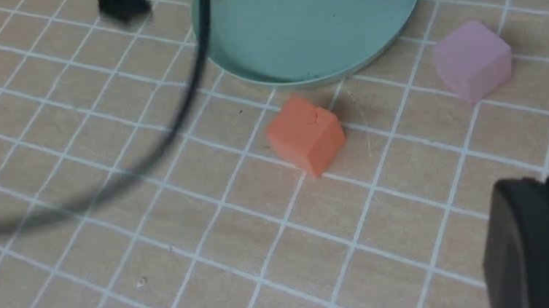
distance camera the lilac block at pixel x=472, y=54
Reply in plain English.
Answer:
About 42.4 centimetres.
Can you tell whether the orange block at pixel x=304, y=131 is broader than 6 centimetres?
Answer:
nope
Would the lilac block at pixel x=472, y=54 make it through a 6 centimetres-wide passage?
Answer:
yep
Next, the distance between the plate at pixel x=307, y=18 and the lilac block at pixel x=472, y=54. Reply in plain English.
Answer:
About 14.4 centimetres apart.
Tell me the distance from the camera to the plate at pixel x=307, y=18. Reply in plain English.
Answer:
I'd estimate 52.3 centimetres.
